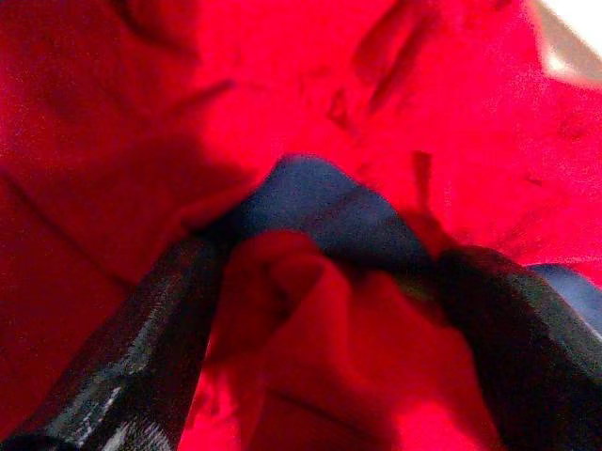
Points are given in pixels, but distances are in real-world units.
The distance separating pixel column 156, row 123 and pixel column 261, row 194 is roughly 3.0 cm.
Along the camera's viewing axis, pixel column 41, row 44 is 9.1 cm out.
Along the camera's viewing axis, pixel column 156, row 123 is 9.1 cm out.
The distance separating pixel column 127, row 256 and pixel column 41, row 44 is roughly 5.5 cm.
The depth at pixel column 39, row 311 is 8.7 cm.
Pixel column 62, row 28 is at a depth of 9.1 cm.
